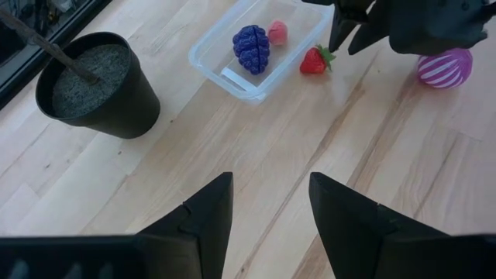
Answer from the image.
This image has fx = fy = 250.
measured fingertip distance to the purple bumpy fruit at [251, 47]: 25.1 cm
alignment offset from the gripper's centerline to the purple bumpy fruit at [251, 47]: 0.9 cm left, 5.9 cm up
